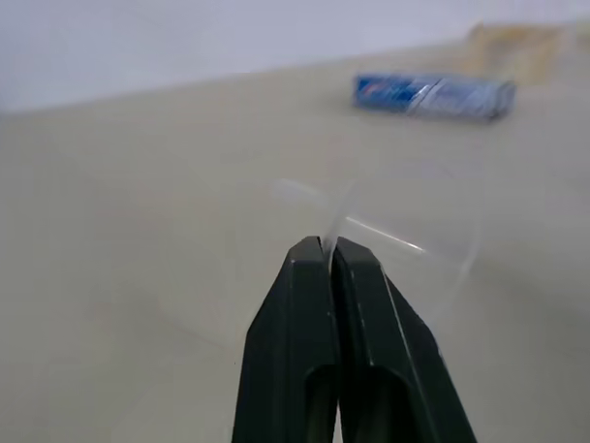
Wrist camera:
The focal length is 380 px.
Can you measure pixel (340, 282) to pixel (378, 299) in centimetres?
0.9 cm
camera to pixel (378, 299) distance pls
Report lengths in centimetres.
6.7 cm
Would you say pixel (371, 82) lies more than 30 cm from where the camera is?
yes
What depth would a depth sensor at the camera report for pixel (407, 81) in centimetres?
41.2 cm
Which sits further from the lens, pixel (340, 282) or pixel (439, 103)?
pixel (439, 103)
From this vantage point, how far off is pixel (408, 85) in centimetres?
41.2 cm
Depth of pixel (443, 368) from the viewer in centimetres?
6.0 cm
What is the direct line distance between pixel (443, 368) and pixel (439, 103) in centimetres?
39.4 cm
